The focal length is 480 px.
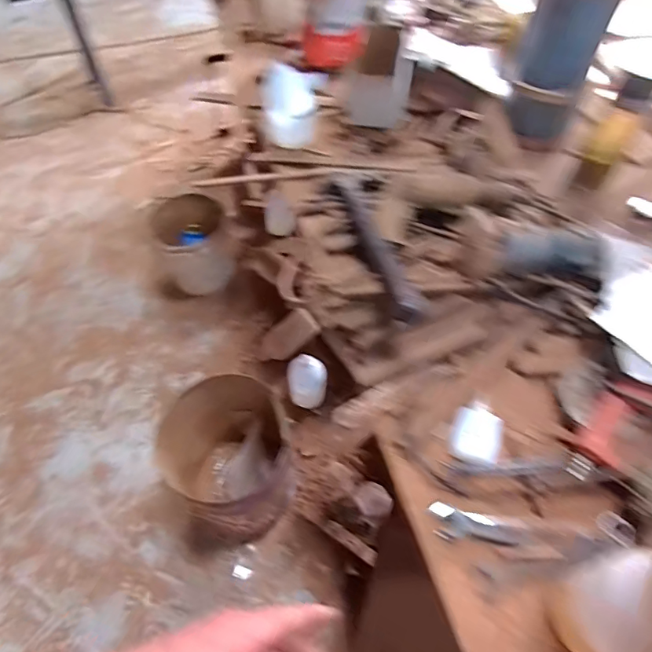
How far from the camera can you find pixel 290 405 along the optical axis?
140.9cm

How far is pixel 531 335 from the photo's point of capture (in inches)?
28.51

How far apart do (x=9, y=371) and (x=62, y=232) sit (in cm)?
56.0

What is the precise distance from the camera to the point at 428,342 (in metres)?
0.71

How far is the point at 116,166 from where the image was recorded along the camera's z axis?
6.920 ft

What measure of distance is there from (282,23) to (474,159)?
68.0 centimetres

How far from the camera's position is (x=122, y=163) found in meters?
2.13

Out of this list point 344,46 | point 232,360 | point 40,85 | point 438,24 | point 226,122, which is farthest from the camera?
point 40,85

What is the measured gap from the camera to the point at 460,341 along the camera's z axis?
718 millimetres

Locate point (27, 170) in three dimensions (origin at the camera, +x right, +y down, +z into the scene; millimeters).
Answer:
(-1217, -635, 1955)

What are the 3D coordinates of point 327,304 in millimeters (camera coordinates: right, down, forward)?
(3, -34, 758)

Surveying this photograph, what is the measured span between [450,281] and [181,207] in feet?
3.55

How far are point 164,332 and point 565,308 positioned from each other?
1.24 meters

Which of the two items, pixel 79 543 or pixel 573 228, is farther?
pixel 79 543

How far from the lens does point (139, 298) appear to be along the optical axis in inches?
64.13

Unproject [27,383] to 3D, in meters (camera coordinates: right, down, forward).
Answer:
(-0.909, 0.176, 1.463)

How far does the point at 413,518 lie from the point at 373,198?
528 millimetres

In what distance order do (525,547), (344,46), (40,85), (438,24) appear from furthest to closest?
(40,85) → (438,24) → (344,46) → (525,547)

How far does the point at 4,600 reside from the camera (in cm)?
114.6

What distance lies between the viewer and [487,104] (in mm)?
962

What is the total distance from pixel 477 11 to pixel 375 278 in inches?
40.00

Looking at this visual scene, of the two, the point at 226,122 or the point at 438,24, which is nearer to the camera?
the point at 438,24

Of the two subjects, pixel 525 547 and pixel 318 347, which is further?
pixel 318 347
